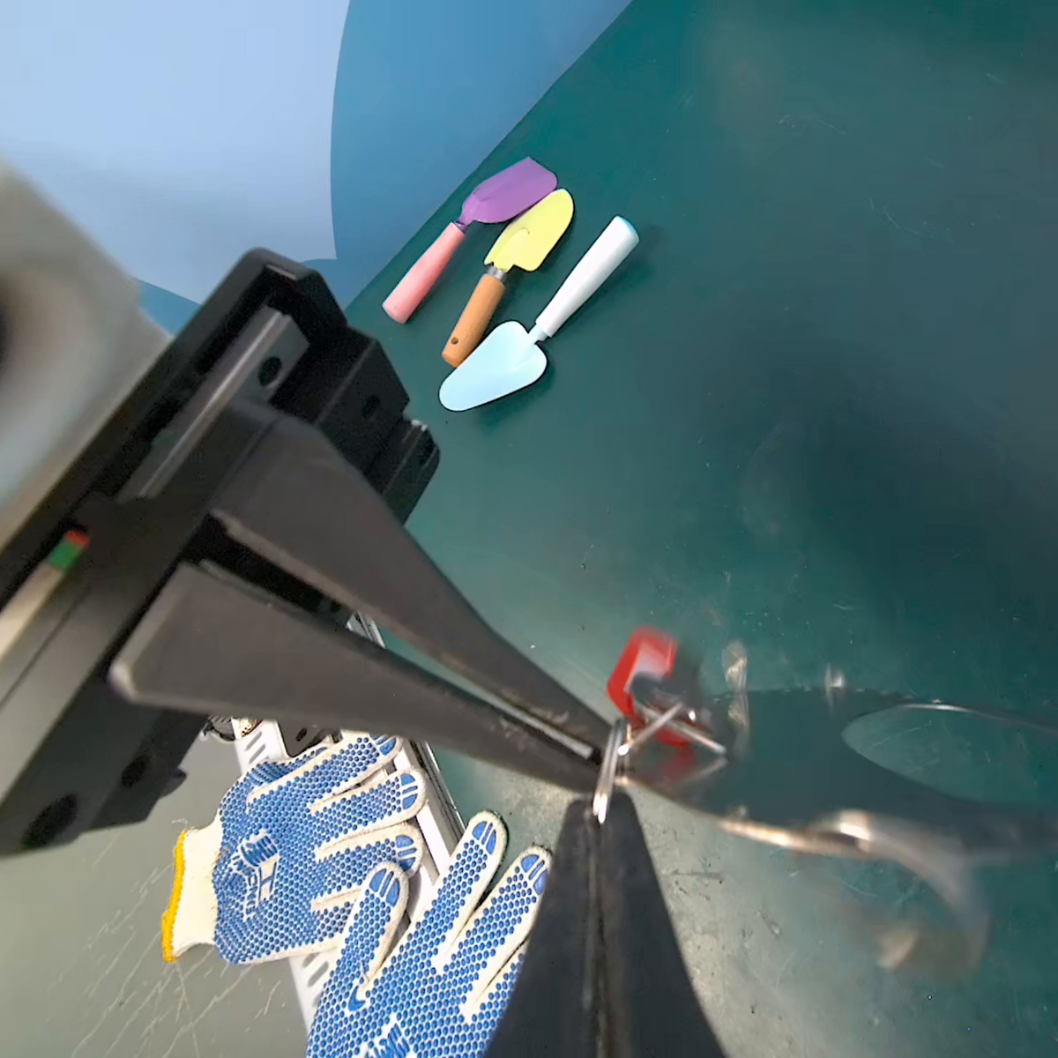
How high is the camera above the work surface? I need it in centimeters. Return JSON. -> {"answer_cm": 35.0}
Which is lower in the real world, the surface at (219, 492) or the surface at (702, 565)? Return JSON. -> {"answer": "surface at (702, 565)"}
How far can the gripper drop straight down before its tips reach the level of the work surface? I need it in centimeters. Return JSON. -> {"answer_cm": 25.3}
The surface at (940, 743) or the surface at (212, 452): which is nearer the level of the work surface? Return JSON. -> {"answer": "surface at (940, 743)"}
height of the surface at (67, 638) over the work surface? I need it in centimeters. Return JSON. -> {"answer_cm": 30.0}
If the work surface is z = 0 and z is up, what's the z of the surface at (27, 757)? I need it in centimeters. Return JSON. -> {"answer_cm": 29.8}
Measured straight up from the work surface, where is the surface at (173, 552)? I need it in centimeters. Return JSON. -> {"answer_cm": 29.6}
